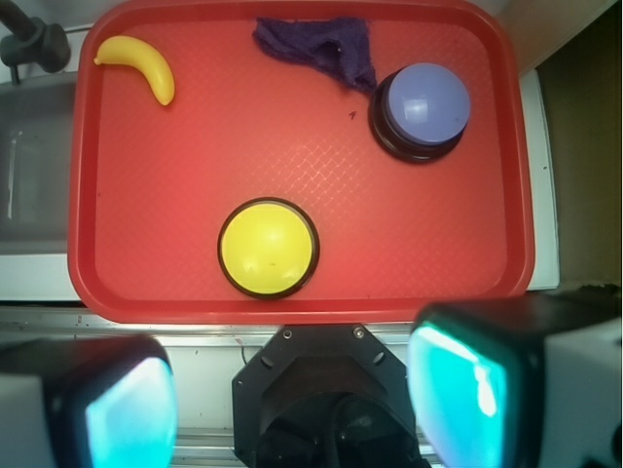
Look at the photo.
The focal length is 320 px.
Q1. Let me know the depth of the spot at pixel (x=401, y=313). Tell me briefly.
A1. The spot at pixel (x=401, y=313) has a depth from the camera of 27.3 centimetres.

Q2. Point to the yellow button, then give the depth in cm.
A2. (x=267, y=248), 25.0 centimetres

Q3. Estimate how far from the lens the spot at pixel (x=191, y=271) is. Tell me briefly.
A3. From where the picture was taken, the spot at pixel (x=191, y=271) is about 28.2 centimetres away.

